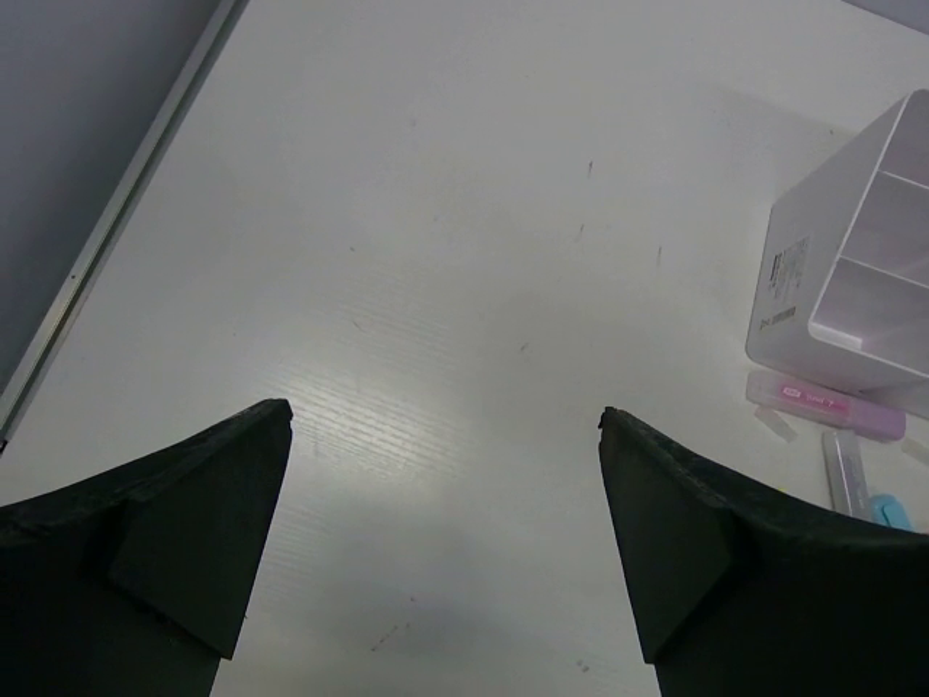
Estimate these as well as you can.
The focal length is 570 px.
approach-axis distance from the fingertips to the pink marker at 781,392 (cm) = 15.9
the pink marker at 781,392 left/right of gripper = right
